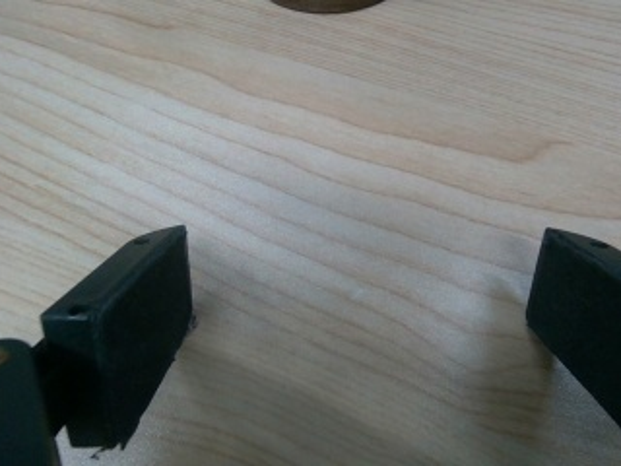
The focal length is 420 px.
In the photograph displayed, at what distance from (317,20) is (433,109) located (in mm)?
56

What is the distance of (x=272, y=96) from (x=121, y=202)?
56 millimetres

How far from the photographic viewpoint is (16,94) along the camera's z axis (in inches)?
5.40

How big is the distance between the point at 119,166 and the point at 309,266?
64 millimetres

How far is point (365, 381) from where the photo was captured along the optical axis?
9.3 cm

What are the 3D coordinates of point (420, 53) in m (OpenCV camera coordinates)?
(0.037, -0.061, 0.142)

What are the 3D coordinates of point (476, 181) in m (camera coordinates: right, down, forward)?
(0.047, -0.014, 0.117)

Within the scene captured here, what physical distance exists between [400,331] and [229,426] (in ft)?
0.142

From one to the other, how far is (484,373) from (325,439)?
3.8 cm

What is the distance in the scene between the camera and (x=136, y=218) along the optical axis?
11.4cm

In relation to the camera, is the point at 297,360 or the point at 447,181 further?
the point at 447,181

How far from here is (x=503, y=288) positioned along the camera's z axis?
10.3cm

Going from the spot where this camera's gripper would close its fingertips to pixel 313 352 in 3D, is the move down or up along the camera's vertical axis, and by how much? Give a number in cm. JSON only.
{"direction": "down", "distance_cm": 2.1}

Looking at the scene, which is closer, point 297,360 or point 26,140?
point 297,360

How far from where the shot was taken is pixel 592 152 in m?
0.121

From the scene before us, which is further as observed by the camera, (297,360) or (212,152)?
(212,152)

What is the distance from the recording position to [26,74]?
141 mm

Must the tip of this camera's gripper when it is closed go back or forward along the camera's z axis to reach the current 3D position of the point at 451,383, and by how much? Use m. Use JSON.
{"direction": "back", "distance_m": 0.019}

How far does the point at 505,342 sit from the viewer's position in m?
0.097

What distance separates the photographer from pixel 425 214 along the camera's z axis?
0.370 feet

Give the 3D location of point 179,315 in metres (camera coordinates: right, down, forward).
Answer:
(-0.027, 0.017, 0.087)

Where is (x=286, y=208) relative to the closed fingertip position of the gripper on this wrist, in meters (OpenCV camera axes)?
(-0.017, -0.013, 0.003)

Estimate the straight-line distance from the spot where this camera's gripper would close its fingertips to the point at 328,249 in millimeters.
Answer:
7

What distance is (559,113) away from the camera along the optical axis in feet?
0.421

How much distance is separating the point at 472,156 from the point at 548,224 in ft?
0.091
